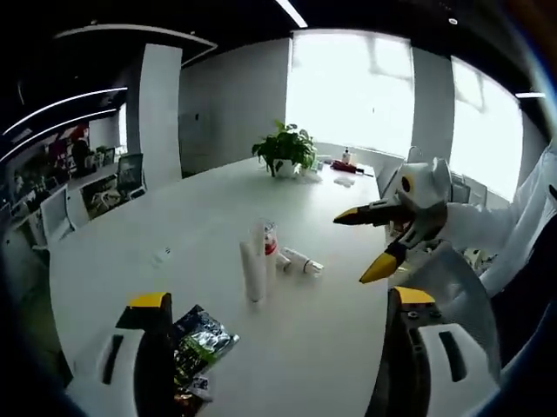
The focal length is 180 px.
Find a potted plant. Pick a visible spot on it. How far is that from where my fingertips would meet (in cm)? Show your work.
Where the fingertips would meet: pixel (278, 279), depth ≈ 12.4 cm
Potted plant: pixel (285, 149), depth ≈ 102.7 cm
Forward = object depth - fingertip depth = 102.7 - 12.4 = 90.3 cm
Right of the fingertips ≈ 2.1 cm
Down from the fingertips ≈ -39.0 cm
Total distance = √(forward² + right² + down²) = √(90.3² + 2.1² + (-39.0)²) = 98.4 cm
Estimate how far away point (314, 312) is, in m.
0.330
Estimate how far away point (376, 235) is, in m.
0.592
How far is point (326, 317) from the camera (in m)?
0.317
